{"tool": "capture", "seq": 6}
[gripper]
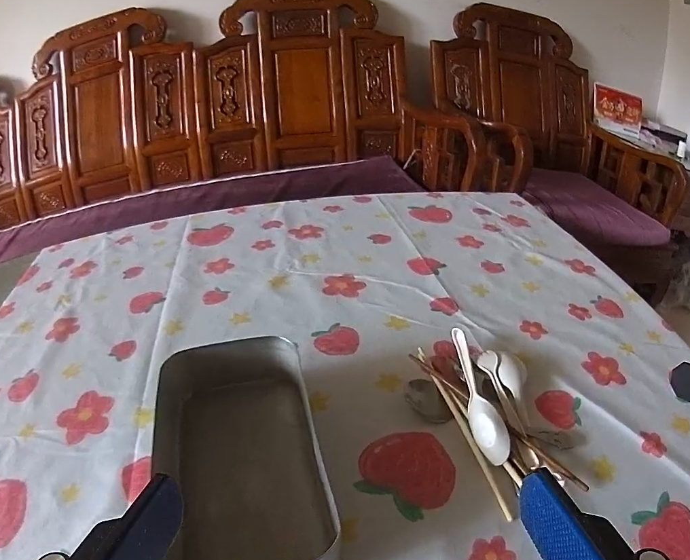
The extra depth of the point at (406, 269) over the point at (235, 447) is 9.8 inches.
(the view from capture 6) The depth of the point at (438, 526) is 10.3 inches.
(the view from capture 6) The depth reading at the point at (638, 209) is 49.2 inches.
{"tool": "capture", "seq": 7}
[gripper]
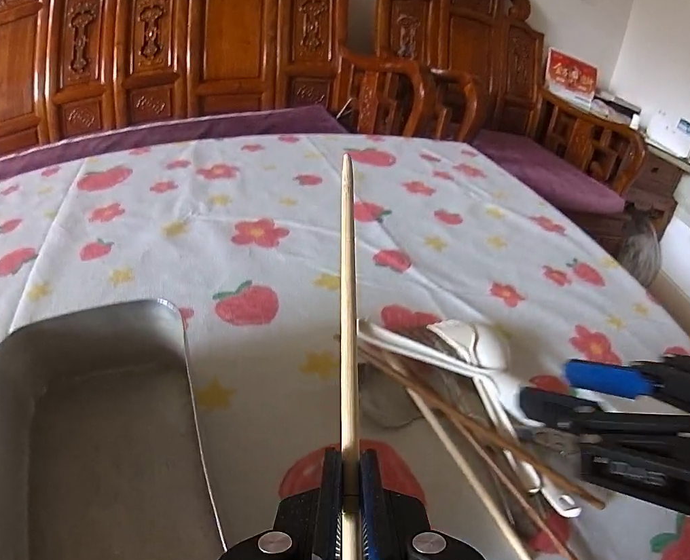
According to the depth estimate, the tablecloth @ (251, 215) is 16.9 inches from the camera.
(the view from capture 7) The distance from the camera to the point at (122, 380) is 9.3 inches.
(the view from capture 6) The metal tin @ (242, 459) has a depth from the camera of 12.4 inches.
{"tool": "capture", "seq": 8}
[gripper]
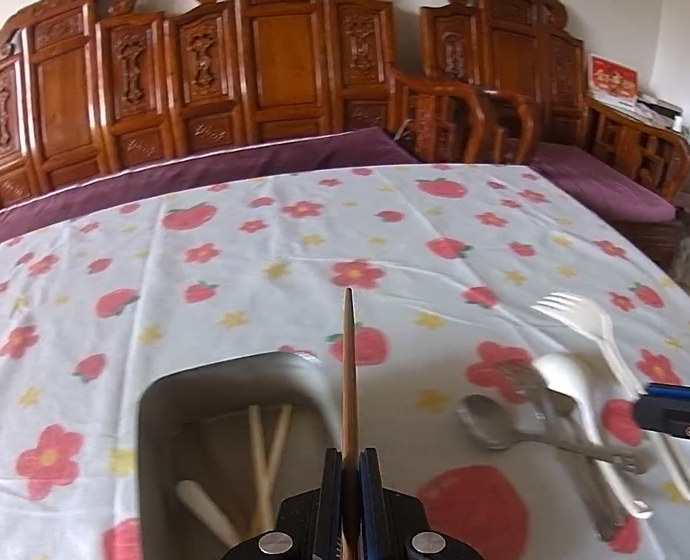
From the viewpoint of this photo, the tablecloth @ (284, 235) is 20.1 inches away.
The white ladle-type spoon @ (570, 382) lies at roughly 11.5 inches from the camera.
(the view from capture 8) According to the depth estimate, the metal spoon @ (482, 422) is 11.1 inches from the camera.
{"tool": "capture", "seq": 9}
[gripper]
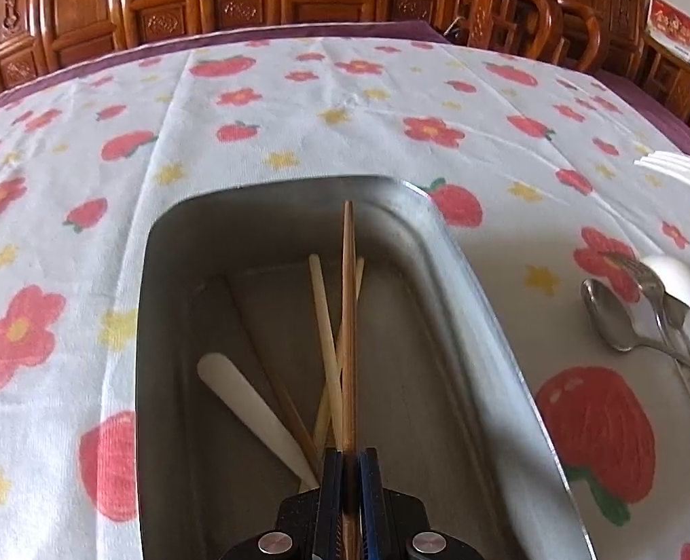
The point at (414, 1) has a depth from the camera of 40.8 inches.
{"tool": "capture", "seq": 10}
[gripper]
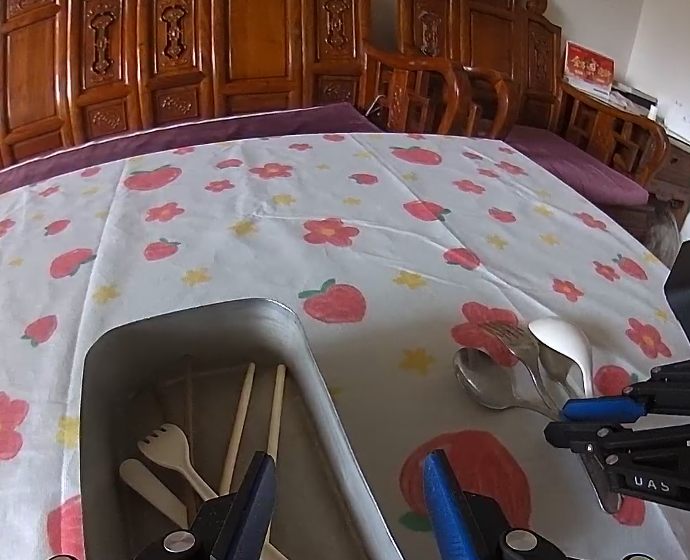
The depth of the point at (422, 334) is 12.0 inches.
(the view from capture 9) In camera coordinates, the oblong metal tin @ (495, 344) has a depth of 5.4 inches.
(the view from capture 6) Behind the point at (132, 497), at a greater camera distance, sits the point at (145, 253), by 14.1 inches.
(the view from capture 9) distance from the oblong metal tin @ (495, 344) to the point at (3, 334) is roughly 10.2 inches
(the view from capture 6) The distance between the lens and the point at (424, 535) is 10.1 inches.
